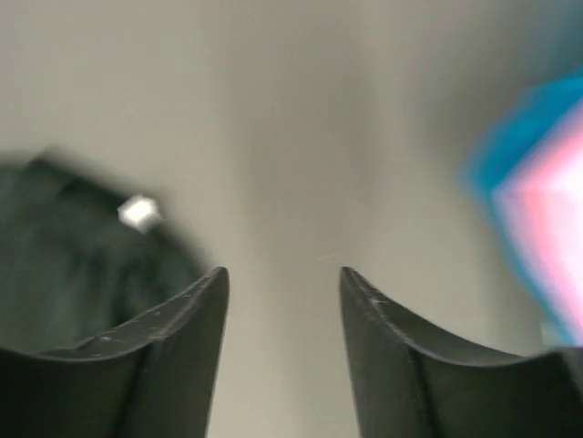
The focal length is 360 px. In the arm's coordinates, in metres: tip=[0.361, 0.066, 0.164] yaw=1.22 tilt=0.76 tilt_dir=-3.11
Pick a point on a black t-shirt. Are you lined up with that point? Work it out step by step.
Black t-shirt: pixel (83, 251)
Spot straight below the gripper: (347, 216)
Gap right in the image ≈ -0.288 m
Gap up in the image ≈ -0.056 m
Image right, in the arm's axes = (cos(yaw), sin(yaw)) = (cos(1.22), sin(1.22)) = (0.344, 0.939)
Image up, in the arm's axes = (-sin(yaw), cos(yaw)) = (-0.939, 0.344)
Move = gap right × image right + gap up × image up = -0.288 × (0.344, 0.939) + (-0.056) × (-0.939, 0.344) = (-0.046, -0.290) m
Target = tip + move = (0.361, 0.066) + (-0.046, -0.290) = (0.315, -0.224) m
Distance to move = √((-0.046)² + (-0.290)²) = 0.294 m
Lined up (within 0.02 m)? 0.294 ≥ 0.02, so no
